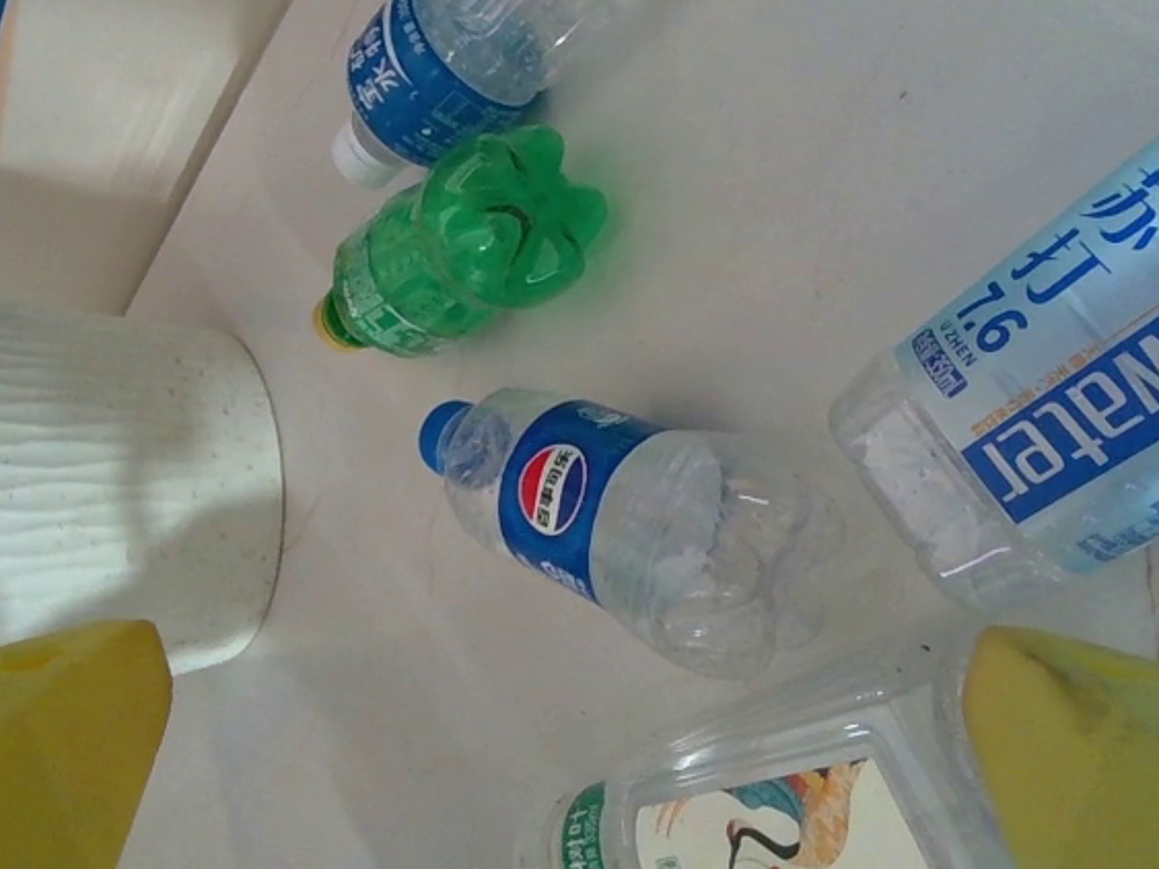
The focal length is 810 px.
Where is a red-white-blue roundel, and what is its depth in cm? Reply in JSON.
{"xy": [552, 482], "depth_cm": 23.1}
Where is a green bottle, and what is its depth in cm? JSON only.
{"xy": [493, 231], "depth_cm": 25.6}
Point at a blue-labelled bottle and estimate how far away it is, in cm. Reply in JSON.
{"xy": [680, 530], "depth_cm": 20.1}
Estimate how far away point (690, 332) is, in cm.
26.7
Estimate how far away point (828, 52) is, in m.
0.236
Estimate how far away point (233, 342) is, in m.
0.511
